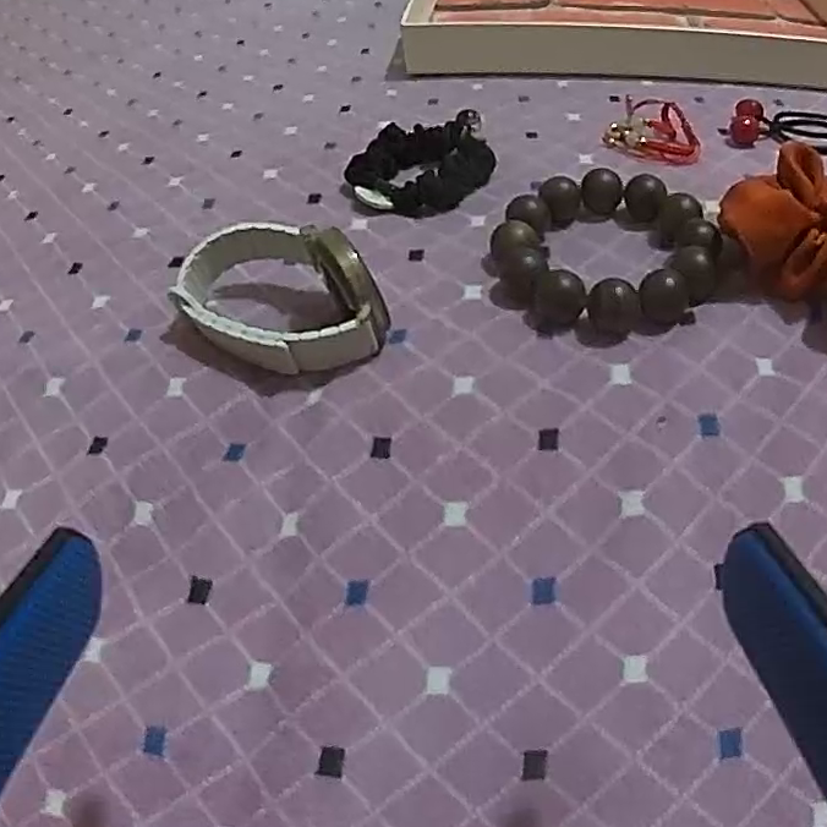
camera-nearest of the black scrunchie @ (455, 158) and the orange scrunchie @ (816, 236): The orange scrunchie.
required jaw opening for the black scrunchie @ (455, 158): 7.2 centimeters.
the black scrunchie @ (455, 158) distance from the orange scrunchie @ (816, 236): 17.2 centimeters.
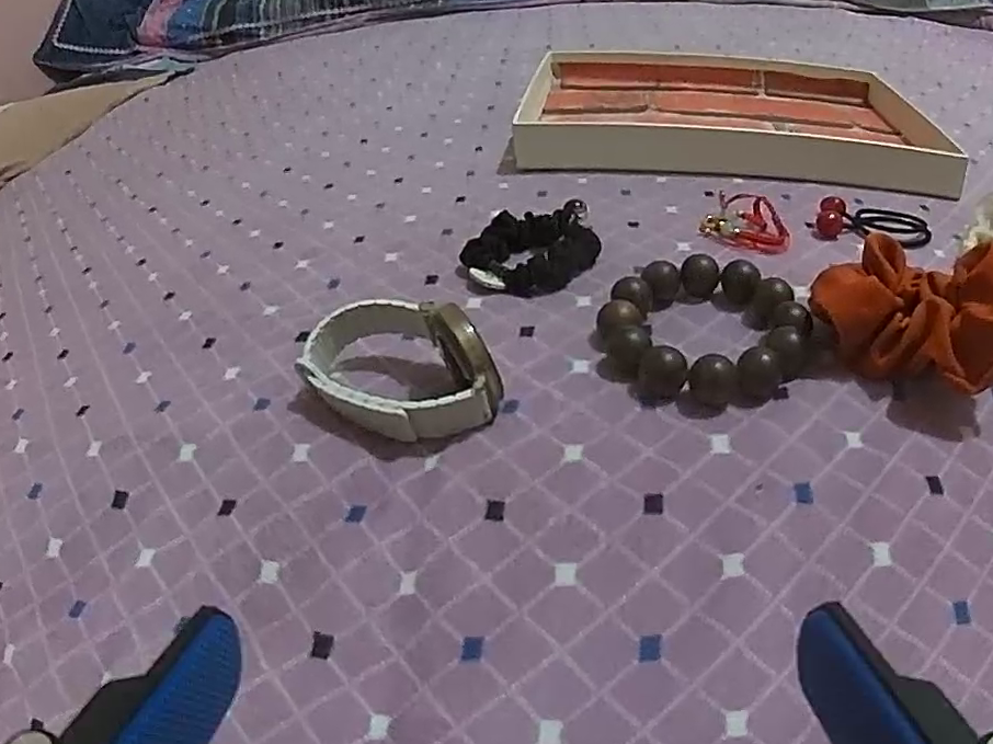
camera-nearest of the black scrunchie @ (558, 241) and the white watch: The white watch.
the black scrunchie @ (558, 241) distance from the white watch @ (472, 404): 12.7 centimeters.
